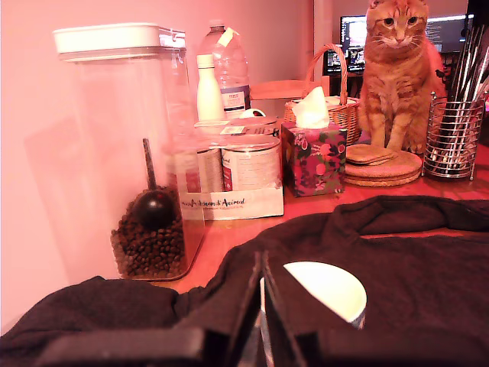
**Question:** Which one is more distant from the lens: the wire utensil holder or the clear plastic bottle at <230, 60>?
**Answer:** clear plastic bottle

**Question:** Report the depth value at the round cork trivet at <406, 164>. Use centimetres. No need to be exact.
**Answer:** 66

